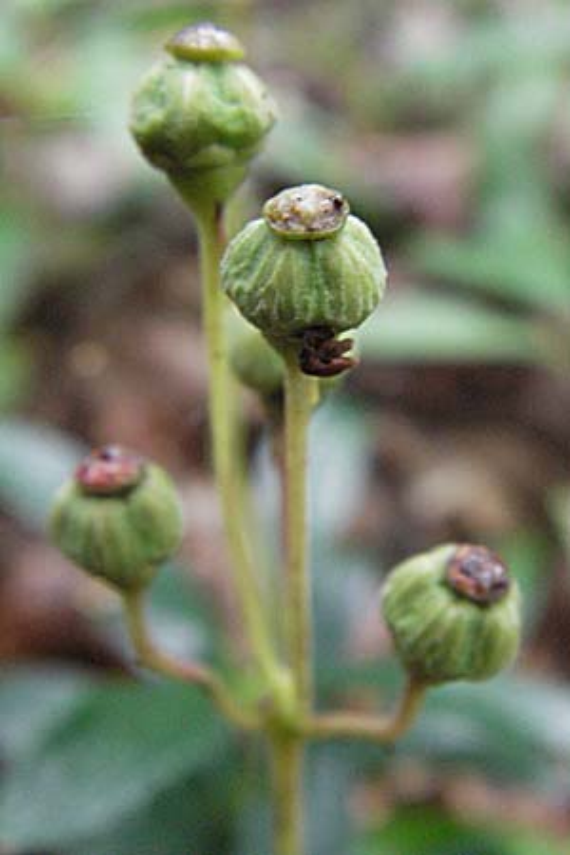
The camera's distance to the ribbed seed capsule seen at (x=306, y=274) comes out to 0.078 metres.
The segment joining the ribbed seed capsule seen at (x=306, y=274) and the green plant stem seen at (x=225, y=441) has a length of 0.020 metres.
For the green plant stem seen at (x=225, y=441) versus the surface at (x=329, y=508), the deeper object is the surface at (x=329, y=508).
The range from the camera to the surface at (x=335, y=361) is 0.080 metres.
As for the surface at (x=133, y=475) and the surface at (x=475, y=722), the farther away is the surface at (x=475, y=722).
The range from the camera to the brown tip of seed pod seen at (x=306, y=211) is 0.077 metres.
